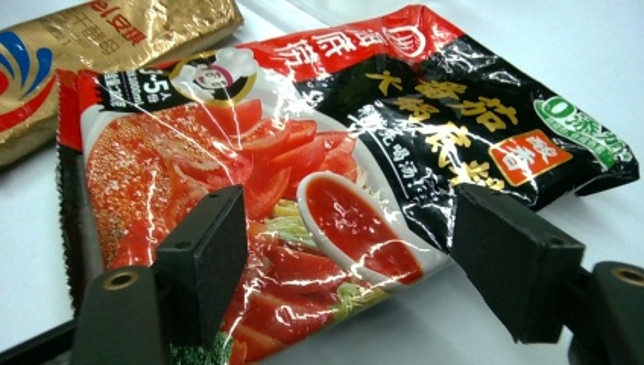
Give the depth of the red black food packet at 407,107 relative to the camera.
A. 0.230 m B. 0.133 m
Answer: B
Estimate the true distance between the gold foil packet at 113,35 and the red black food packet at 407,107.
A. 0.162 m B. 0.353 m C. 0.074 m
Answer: A
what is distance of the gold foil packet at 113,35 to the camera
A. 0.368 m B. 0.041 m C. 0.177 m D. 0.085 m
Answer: C
